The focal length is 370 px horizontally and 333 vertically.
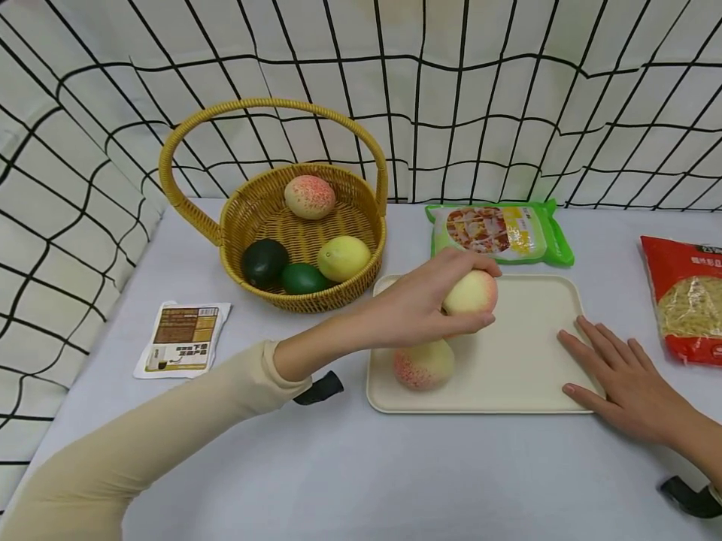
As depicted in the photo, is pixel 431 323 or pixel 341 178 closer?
pixel 431 323

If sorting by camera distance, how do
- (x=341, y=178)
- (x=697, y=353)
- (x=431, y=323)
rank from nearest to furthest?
(x=431, y=323)
(x=697, y=353)
(x=341, y=178)

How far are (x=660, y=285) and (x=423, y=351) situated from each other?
1.236 ft

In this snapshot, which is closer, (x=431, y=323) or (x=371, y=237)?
(x=431, y=323)

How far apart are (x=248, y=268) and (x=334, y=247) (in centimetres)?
11.8

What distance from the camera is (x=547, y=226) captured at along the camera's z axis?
0.550 metres

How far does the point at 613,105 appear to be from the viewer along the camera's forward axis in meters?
0.428

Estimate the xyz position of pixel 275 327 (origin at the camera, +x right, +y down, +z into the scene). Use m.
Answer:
(-0.116, 0.088, 0.534)

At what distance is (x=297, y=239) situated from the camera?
2.005 ft

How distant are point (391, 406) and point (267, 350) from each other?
20.8 centimetres

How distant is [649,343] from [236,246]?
0.612 m

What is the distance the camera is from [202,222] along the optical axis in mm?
502

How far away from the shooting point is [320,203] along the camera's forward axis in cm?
57.9

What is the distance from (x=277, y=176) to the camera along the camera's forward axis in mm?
612

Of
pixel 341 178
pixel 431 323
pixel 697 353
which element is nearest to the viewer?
pixel 431 323

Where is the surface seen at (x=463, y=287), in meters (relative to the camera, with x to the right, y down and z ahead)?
(0.099, 0.019, 0.341)

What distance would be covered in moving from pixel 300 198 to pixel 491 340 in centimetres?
36.1

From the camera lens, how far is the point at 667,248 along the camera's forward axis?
19.48 inches

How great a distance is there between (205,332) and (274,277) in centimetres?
12.3

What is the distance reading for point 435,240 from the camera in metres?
0.563

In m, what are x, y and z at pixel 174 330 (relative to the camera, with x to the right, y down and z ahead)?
(-0.247, 0.089, 0.537)

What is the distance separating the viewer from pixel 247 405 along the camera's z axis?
305 millimetres

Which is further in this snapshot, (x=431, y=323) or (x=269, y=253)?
(x=269, y=253)
